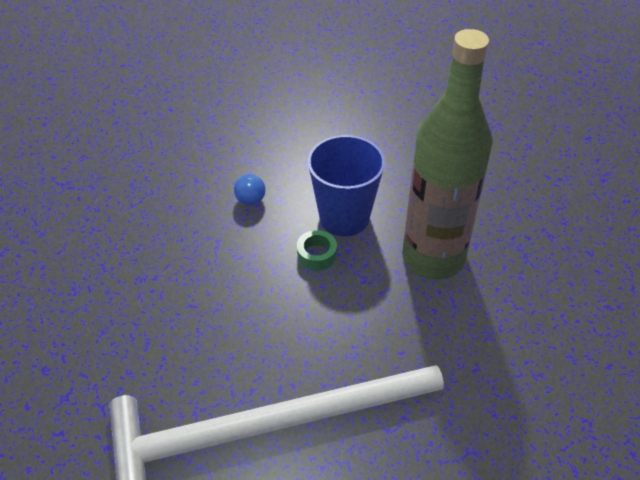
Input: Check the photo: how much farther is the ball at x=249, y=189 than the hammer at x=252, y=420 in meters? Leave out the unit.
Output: 0.192
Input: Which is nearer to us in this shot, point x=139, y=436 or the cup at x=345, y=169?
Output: point x=139, y=436
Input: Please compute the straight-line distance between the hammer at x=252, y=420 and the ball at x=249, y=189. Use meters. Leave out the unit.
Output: 0.306
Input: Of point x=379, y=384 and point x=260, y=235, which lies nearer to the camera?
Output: point x=379, y=384
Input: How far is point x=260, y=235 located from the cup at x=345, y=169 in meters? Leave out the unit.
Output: 0.132
